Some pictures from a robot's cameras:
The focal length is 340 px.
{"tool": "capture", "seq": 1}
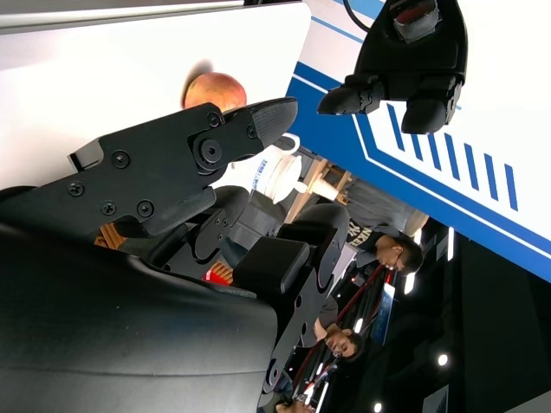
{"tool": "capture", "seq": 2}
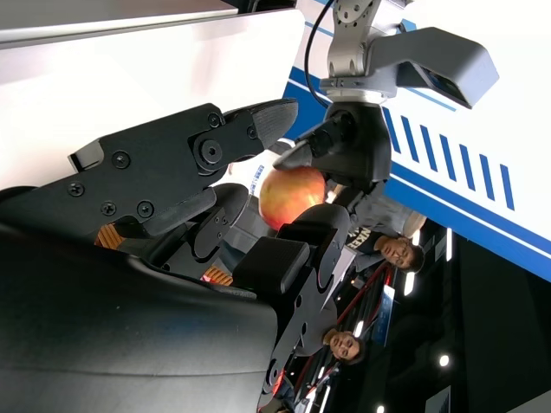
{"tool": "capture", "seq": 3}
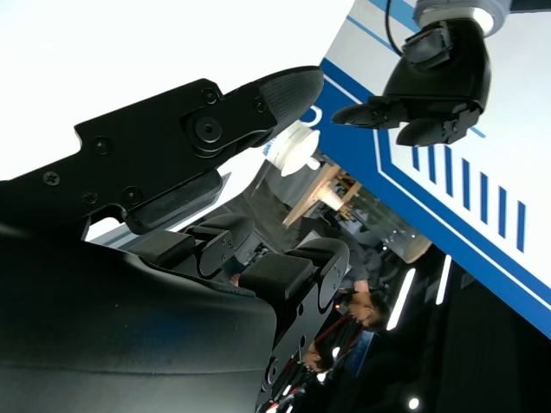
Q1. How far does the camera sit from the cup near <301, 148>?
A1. 0.538 metres

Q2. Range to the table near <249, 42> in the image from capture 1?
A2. 0.467 metres

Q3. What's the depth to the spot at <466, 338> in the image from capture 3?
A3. 3.550 metres

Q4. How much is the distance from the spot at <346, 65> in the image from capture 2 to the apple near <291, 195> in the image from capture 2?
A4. 0.137 metres

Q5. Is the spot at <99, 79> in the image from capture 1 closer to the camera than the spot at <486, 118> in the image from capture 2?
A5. Yes

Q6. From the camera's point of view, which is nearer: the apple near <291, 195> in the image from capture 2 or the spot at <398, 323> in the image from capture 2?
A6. The apple near <291, 195> in the image from capture 2

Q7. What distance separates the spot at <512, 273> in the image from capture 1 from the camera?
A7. 3.386 metres

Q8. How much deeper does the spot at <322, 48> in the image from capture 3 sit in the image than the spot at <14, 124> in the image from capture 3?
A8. 0.395 metres

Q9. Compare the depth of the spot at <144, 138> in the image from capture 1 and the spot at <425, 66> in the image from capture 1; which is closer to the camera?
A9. The spot at <144, 138> in the image from capture 1

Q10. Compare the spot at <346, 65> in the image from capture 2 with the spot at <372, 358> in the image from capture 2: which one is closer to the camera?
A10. The spot at <346, 65> in the image from capture 2

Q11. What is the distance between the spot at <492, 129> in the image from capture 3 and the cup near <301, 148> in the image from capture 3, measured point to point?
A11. 0.708 metres

